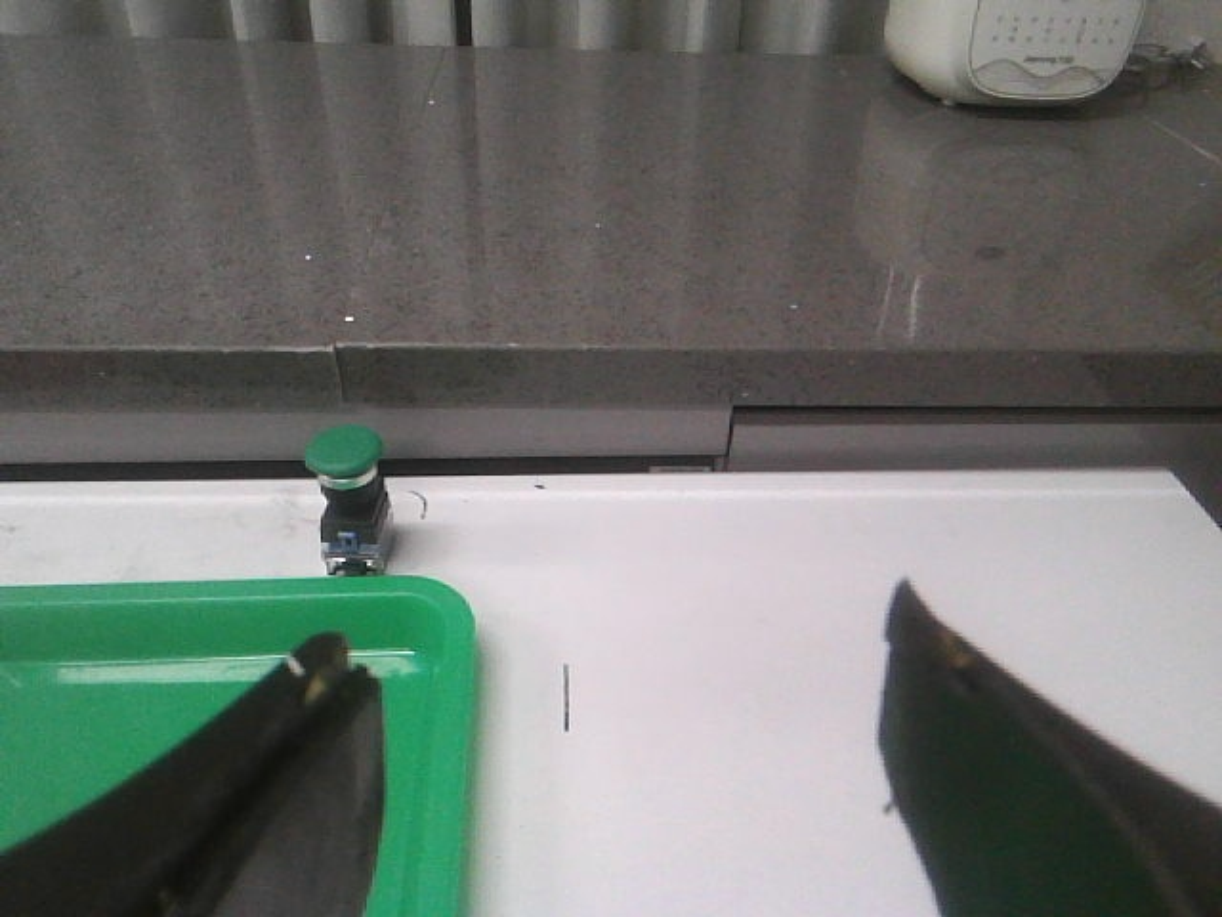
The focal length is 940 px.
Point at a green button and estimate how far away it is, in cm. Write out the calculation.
Pixel: (346, 449)
Endpoints: (306, 451), (380, 451)
Size in the image = 380 - 306 = 74 px
Real size: about 3.6 cm
Depth = focal length * real size / size in the image = 940 * 3.6 / 74 = 45.7 cm
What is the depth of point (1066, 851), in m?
0.073
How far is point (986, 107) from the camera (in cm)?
90.0
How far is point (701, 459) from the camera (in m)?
0.589
